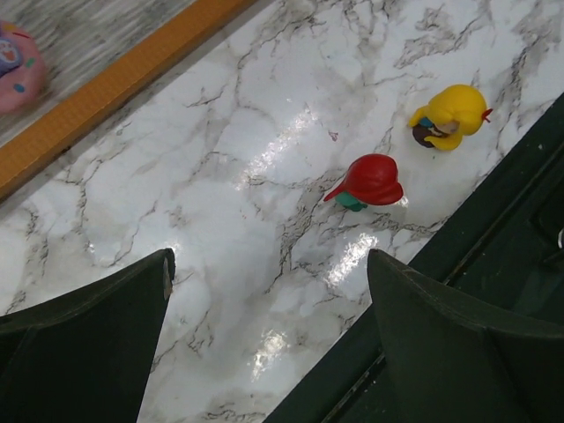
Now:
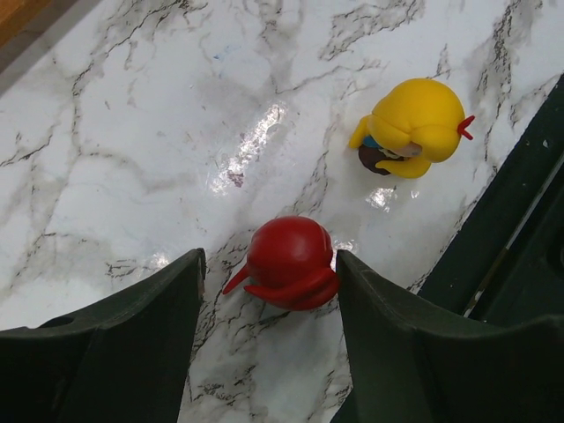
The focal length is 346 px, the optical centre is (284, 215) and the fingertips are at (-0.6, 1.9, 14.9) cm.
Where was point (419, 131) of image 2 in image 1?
[459, 114]
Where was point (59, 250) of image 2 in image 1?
[220, 163]
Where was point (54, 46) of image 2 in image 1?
[229, 36]
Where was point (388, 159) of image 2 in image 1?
[433, 135]
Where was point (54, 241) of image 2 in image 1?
[217, 157]
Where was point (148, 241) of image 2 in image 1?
[274, 166]
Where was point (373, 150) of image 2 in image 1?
[424, 128]
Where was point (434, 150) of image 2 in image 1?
[467, 125]
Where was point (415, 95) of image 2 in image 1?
[459, 92]
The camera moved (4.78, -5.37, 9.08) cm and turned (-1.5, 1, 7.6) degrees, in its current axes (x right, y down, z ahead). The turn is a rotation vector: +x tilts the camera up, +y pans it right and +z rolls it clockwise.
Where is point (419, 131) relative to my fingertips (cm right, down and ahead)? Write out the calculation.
Same point in image 1: (459, 114)
Lens distortion: small
Without the rotation = (459, 114) rotated by (1.5, -1, -7.6) degrees = (438, 83)
Parallax in y = 83 - 131 = -48 px
Pixels from centre = 83 - 215 = -132 px
Depth = (focal length * move down - pixels from centre * move ahead) / parallax = (346 * (-5.37) - (-132) * 9.08) / (-48) = (-1858.02 - (-1198.56)) / (-48) = -659.46 / (-48) = 13.7 cm
Right of the camera = (x - centre x) * depth / focal length = (419 - 284) * 13.7 / 346 = 5.3 cm
Down from the camera = (y - centre y) * depth / focal length = (131 - 215) * 13.7 / 346 = -3.3 cm
Offset = (right, down, depth) - fingertips = (5.3, -3.3, 13.7) - (-0.6, 1.9, 14.9) = (5.9, -5.2, -1.2) cm
If I closed now, would that point be between the fingertips? no
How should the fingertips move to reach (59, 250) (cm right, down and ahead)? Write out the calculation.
Same point in image 1: (220, 163)
Lens distortion: small
Without the rotation = (220, 163) rotated by (1.5, -1, -7.6) degrees = (207, 163)
Parallax in x = 207 - 59 = 148 px
Pixels from centre = 207 - 284 = -77 px
Depth = (focal length * move right - pixels from centre * move ahead) / parallax = (346 * 4.78 - (-77) * 9.08) / 148 = (1653.88 - (-699.16)) / 148 = 2353.04 / 148 = 15.9 cm
Right of the camera: about -10.5 cm
Down from the camera: about 1.6 cm
Offset = (right, down, depth) - fingertips = (-10.5, 1.6, 15.9) - (-0.6, 1.9, 14.9) = (-9.9, -0.3, 1.0) cm
If I closed now, would that point be between the fingertips? no
